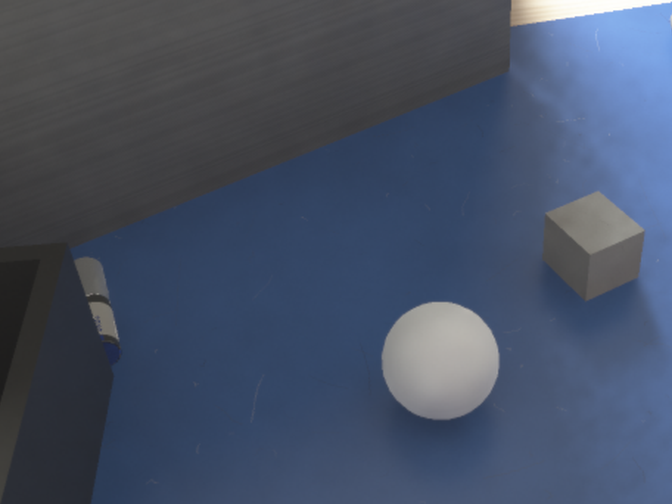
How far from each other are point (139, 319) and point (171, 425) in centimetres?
5.8

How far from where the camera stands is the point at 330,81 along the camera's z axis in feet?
1.54

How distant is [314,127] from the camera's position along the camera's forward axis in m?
0.48

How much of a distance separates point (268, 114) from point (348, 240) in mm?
70

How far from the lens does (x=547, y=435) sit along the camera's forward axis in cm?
35.1

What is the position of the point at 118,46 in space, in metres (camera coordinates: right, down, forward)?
(-0.083, -0.079, 0.407)

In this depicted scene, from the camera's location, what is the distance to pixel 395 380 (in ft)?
1.13

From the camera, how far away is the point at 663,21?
1.790ft

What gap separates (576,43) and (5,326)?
1.060 feet

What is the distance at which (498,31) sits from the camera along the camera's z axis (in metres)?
0.50

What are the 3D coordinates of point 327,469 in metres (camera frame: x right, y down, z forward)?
(-0.003, 0.073, 0.349)

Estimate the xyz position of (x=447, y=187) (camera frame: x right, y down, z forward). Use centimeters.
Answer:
(4.9, -2.8, 45.6)

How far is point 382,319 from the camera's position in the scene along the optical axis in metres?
0.40

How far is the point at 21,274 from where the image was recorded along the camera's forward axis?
34.6cm

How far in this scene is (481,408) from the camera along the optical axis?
36.2 cm
